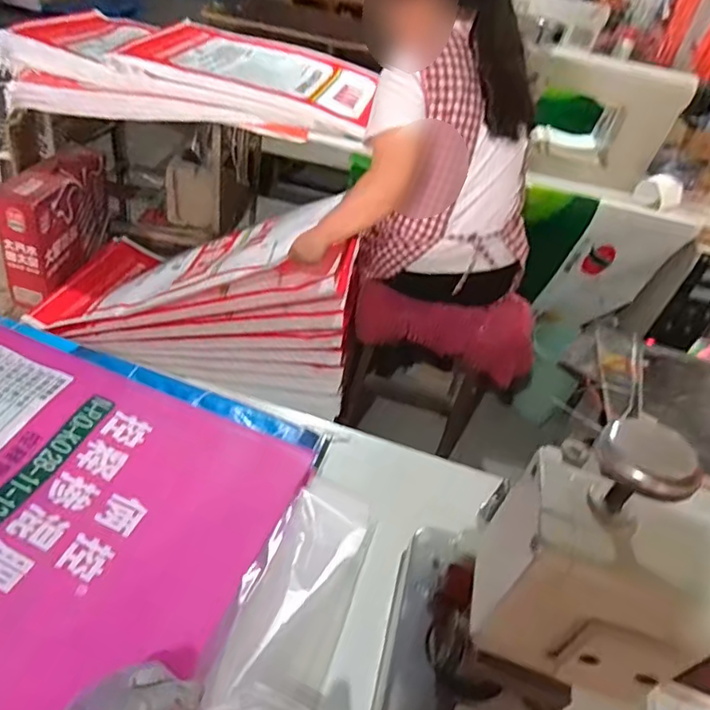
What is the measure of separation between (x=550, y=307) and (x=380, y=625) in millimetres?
1381

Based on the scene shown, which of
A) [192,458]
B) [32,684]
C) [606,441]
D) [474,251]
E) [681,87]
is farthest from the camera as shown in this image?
[681,87]

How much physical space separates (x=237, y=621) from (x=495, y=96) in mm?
1001

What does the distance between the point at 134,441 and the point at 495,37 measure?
3.080 ft

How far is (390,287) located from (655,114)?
875mm

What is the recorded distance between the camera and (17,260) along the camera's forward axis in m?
1.35

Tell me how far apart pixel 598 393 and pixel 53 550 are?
1.30 meters

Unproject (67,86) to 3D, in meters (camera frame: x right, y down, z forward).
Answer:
(-0.767, -0.712, 1.408)

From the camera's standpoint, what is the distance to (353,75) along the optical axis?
5.687 ft

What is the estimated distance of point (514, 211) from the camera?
123.4 centimetres

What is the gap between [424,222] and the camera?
1181mm

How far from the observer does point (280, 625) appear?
470 millimetres

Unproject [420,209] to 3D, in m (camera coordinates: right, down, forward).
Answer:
(0.126, -0.297, 1.159)

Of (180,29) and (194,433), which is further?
(180,29)

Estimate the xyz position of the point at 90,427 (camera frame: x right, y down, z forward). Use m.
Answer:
(-0.313, 0.085, 0.615)

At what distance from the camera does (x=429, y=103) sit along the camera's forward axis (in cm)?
104.0

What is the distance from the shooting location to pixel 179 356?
1.44 m

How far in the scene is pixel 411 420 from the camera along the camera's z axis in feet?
5.96

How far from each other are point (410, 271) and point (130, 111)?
970 mm

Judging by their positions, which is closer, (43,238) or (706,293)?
(43,238)

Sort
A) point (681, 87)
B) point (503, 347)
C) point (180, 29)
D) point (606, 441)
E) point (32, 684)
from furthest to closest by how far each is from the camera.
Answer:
point (180, 29) → point (681, 87) → point (503, 347) → point (32, 684) → point (606, 441)

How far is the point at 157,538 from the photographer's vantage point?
0.55 m

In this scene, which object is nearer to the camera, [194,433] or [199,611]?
[199,611]
